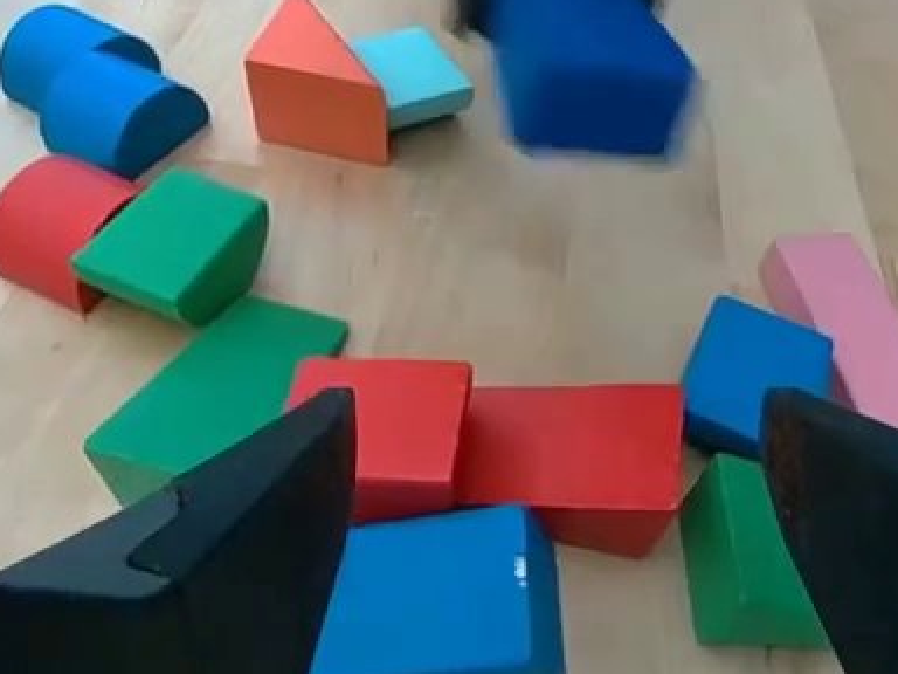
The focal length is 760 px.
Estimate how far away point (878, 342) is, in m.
0.188
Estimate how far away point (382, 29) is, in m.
0.279
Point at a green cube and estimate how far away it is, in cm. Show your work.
Position in the image: (174, 258)
Edge pixels: (113, 217), (254, 274)
Size in the image = sqrt((254 - 113)**2 + (274 - 217)**2) = 152 px
True size ~ 3.5 cm
Distance = focal length * true size / size in the image = 760 * 3.5 / 152 = 17.5 cm
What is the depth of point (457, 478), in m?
0.148
